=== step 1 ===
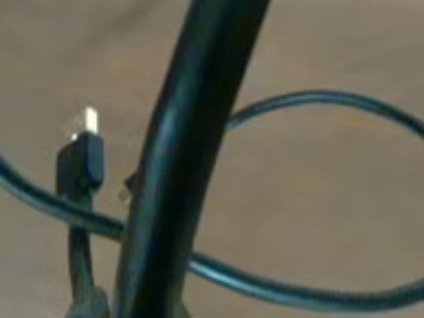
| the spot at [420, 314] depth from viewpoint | 43.3 centimetres |
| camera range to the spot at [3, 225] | 49.5 centimetres |
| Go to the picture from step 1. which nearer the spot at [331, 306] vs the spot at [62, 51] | the spot at [331, 306] |
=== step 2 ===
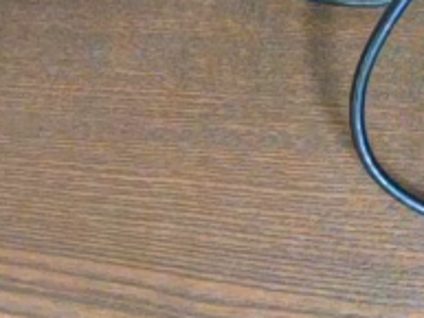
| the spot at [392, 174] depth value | 30.2 centimetres |
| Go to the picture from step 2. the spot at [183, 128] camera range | 31.5 centimetres |
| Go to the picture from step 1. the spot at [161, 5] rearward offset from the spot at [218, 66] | 44.4 centimetres |
